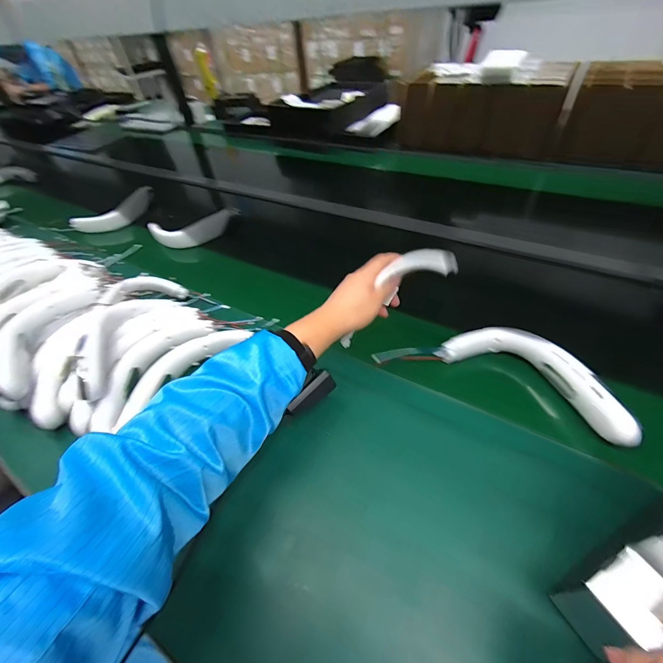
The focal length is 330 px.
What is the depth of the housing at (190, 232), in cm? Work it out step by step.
Opposite edges: (148, 230), (237, 213)
Real size ~ 23.7 cm
Size in pixels = sqrt((237 - 148)**2 + (230 - 213)**2) = 91 px
Depth = focal length * real size / size in pixels = 330 * 23.7 / 91 = 85.9 cm
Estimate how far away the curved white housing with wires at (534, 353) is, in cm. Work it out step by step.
Opposite edges: (378, 352), (642, 443)
Real size ~ 39.9 cm
Size in pixels = sqrt((642 - 378)**2 + (443 - 352)**2) = 279 px
Depth = focal length * real size / size in pixels = 330 * 39.9 / 279 = 47.2 cm
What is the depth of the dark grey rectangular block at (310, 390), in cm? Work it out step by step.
Opposite edges: (325, 370), (291, 416)
Real size ~ 7.1 cm
Size in pixels = sqrt((325 - 291)**2 + (416 - 370)**2) = 57 px
Depth = focal length * real size / size in pixels = 330 * 7.1 / 57 = 41.1 cm
